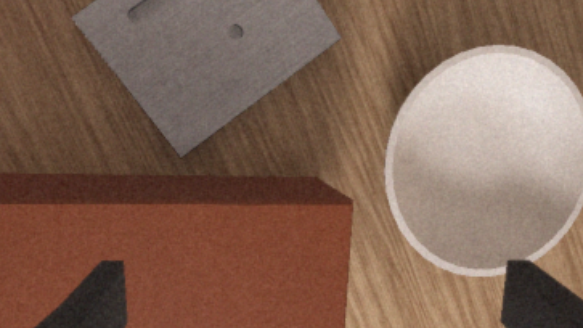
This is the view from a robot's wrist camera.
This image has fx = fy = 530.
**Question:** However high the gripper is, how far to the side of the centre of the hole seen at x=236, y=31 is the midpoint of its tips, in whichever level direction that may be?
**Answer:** 5.9 cm

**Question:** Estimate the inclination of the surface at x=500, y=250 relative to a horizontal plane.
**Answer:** 58 degrees

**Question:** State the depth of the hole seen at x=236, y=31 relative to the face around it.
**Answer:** 0.4 cm

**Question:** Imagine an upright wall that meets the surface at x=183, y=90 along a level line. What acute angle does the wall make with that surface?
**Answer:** 90 degrees

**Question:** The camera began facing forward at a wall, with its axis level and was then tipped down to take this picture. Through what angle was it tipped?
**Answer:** 73 degrees

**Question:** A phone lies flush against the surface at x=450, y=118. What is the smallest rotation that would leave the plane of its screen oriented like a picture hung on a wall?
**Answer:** 90 degrees

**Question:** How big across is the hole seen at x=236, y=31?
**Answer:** 0.5 cm

